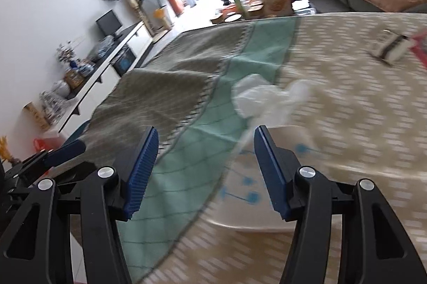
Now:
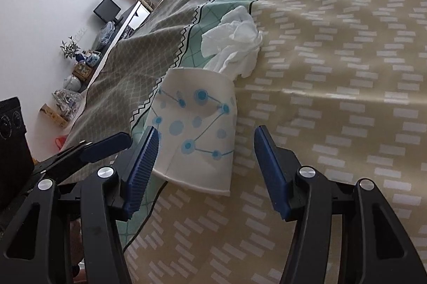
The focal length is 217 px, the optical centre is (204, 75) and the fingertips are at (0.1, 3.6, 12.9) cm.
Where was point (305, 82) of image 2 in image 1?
[323, 153]
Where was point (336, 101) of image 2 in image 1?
[347, 172]
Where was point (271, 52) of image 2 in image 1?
[295, 121]
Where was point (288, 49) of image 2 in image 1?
[311, 121]
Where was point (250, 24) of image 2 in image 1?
[281, 91]
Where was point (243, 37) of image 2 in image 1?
[275, 104]
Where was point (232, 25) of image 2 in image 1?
[268, 91]
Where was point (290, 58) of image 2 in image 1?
[312, 130]
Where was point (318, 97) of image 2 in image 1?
[333, 167]
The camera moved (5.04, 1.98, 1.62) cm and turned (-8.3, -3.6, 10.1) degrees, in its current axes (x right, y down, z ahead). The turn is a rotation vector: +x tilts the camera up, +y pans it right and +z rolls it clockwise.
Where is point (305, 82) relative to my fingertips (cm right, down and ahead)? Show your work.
Same point in image 1: (323, 153)
Lens distortion: too large to triangulate
Depth: about 14.1 cm
Right of the camera: about 7.2 cm
Down from the camera: about 0.5 cm
Offset = (right, down, depth) - fingertips = (7.2, 0.5, 14.1) - (0.1, 3.6, 12.9) = (7.1, -3.1, 1.2) cm
Between the fingers? no
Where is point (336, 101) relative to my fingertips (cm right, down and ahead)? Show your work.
Same point in image 1: (347, 172)
Lens distortion: too large to triangulate
Depth: about 11.2 cm
Right of the camera: about 8.0 cm
Down from the camera: about 1.5 cm
Offset = (right, down, depth) - fingertips = (8.0, 1.5, 11.2) - (0.1, 3.6, 12.9) = (7.9, -2.1, -1.7) cm
Between the fingers? no
